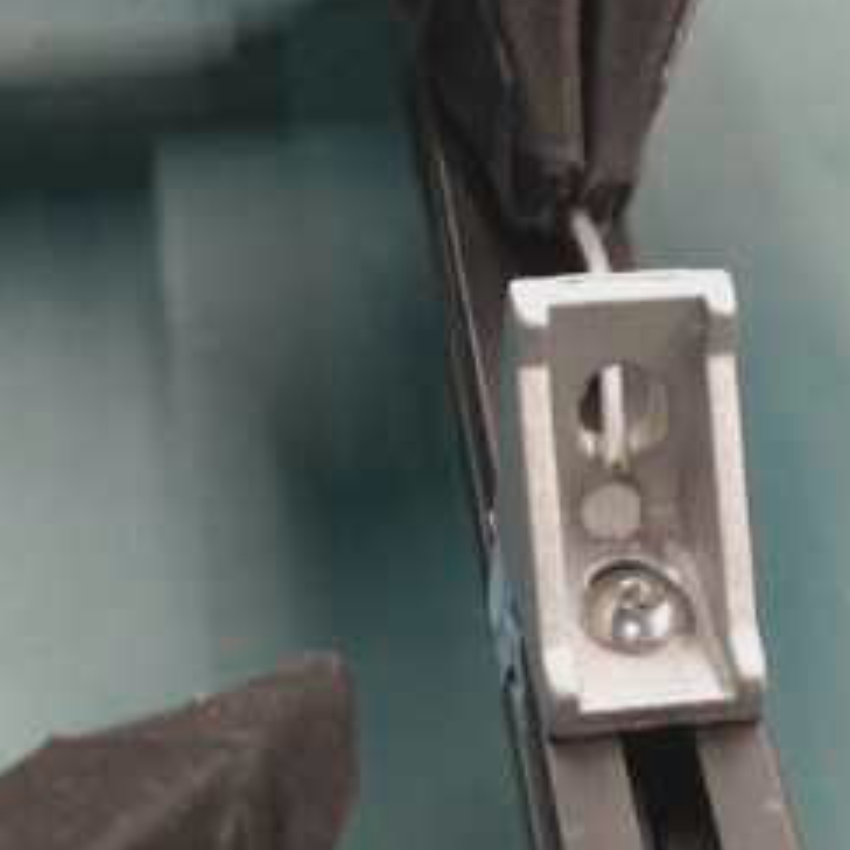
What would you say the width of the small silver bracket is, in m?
Around 0.021 meters.
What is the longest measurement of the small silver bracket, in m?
Around 0.038 meters.
